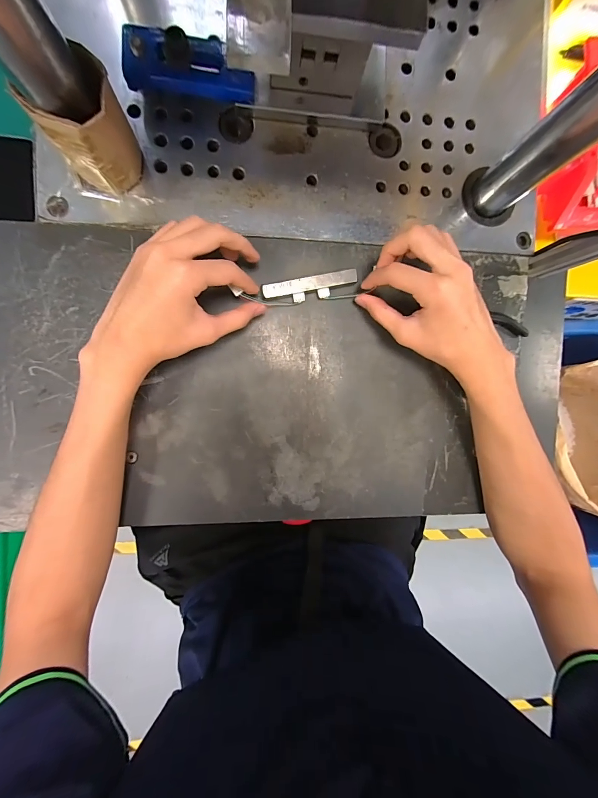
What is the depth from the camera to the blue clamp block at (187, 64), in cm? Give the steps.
Opposite edges: (121, 57), (254, 74)
True size parallel to the image plane ≈ 12.0 cm
Size in the image = √((254 - 121)² + (74 - 57)²) = 134 px
Focal length ≈ 320 px
Depth = focal length × true size / size in the image = 320 × 12.0 / 134 = 28.7 cm
